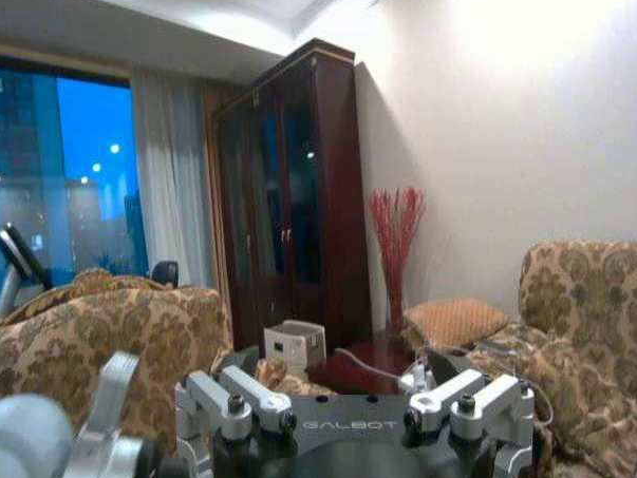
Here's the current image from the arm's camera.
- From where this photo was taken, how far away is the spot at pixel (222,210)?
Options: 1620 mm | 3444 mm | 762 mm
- 3444 mm
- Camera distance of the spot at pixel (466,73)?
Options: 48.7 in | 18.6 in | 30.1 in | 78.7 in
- 78.7 in
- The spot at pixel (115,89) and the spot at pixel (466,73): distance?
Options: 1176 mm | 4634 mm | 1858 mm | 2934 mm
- 2934 mm
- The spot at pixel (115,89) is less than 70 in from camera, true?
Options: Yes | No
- No
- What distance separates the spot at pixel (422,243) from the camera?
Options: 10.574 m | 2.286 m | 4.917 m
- 2.286 m
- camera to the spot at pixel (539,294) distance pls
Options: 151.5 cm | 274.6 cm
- 151.5 cm
